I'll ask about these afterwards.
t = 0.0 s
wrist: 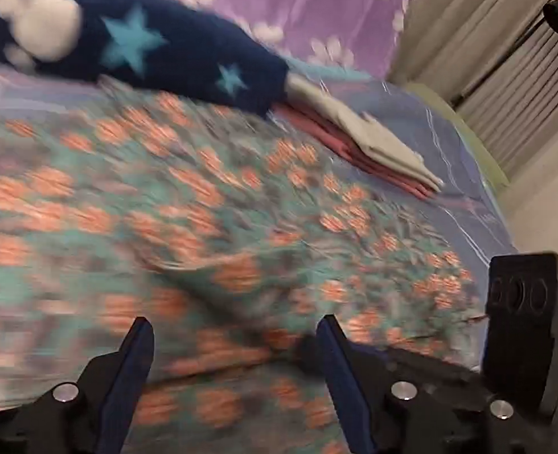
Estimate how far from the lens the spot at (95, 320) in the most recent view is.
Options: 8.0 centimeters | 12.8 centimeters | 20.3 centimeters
12.8 centimeters
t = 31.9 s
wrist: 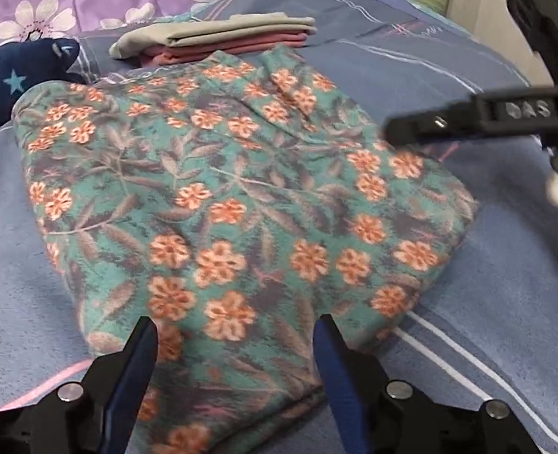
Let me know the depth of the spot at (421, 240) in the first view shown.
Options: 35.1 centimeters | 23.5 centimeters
35.1 centimeters
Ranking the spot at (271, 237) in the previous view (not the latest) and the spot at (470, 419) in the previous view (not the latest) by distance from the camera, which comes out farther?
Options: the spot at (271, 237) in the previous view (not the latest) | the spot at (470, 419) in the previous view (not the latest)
the spot at (271, 237) in the previous view (not the latest)
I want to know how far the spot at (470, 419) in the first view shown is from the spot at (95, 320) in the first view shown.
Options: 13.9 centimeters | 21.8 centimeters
13.9 centimeters
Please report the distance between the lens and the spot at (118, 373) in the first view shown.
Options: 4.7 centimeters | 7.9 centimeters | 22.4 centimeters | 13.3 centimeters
7.9 centimeters
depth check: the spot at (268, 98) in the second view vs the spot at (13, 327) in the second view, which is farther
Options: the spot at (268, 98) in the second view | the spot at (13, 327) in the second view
the spot at (268, 98) in the second view
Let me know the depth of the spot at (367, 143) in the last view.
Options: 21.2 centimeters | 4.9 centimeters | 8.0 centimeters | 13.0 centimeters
21.2 centimeters
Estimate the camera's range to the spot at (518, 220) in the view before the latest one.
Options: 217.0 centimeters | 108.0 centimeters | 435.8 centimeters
108.0 centimeters
